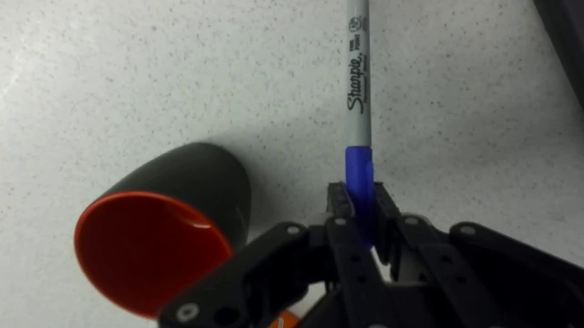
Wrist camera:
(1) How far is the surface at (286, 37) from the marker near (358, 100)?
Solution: Roughly 2.9 inches.
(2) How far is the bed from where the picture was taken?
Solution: I can't tell, because I don't see any bed.
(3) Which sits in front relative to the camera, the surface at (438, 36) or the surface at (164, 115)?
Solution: It looks like the surface at (438, 36) is nearer.
